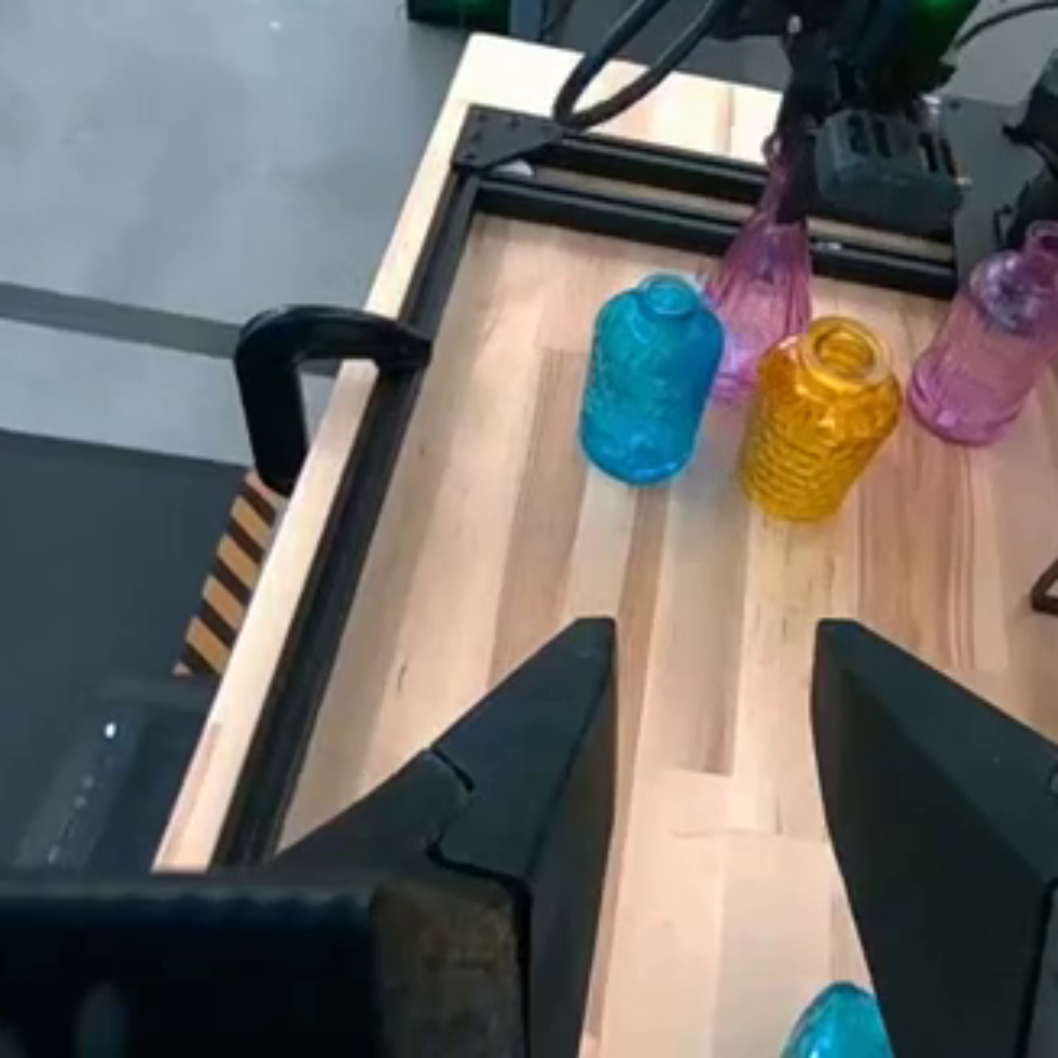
Between the black frame rail at (532, 169) and the yellow vase at (826, 412), which is nearer the lens? The yellow vase
how long the yellow vase at (826, 412) in real life
Measure in meters. 0.105 m
Measure the width of the yellow vase at (826, 412) from the image. Measure in meters. 0.065 m
